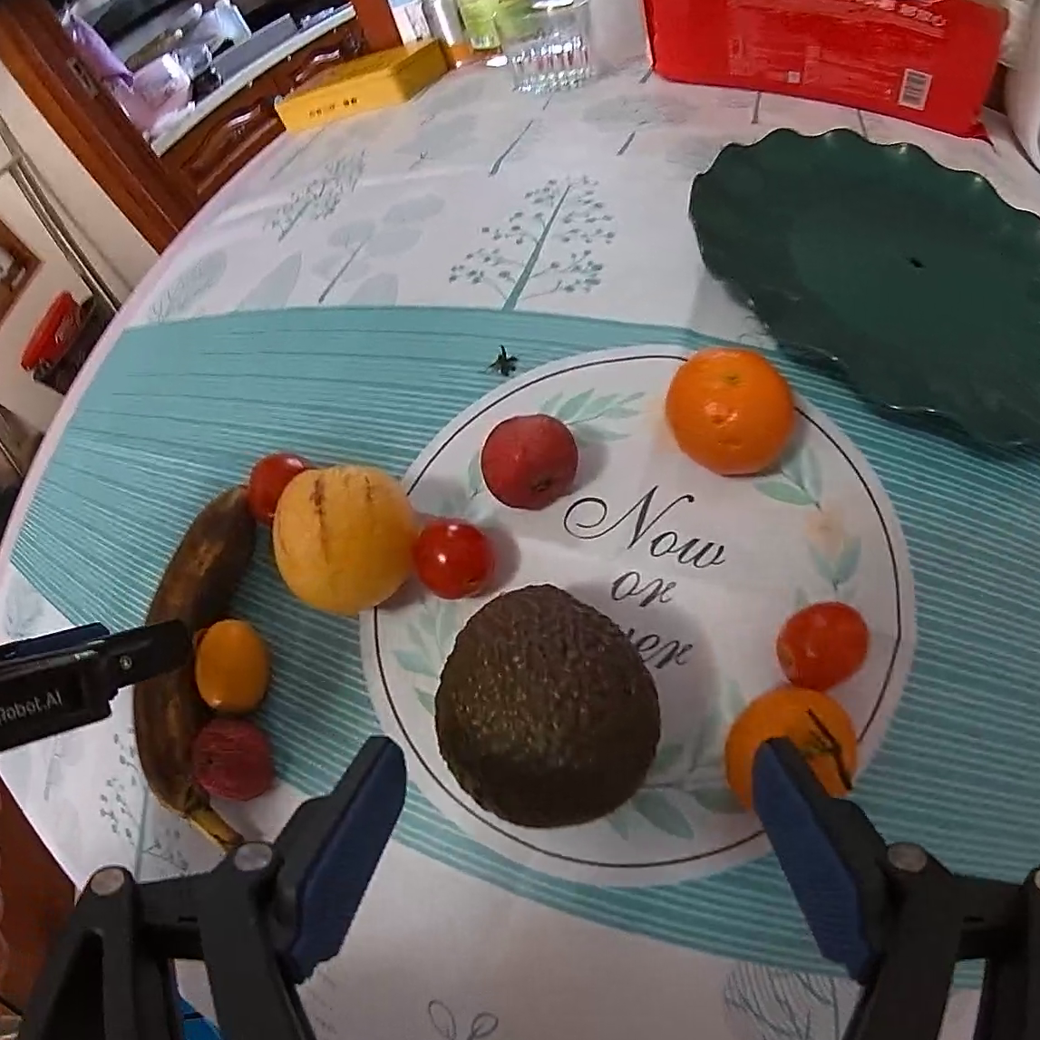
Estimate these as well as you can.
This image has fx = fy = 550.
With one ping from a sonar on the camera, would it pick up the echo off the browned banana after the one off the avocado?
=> yes
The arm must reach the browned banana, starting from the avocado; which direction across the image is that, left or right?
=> left
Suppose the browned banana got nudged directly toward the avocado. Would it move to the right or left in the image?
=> right
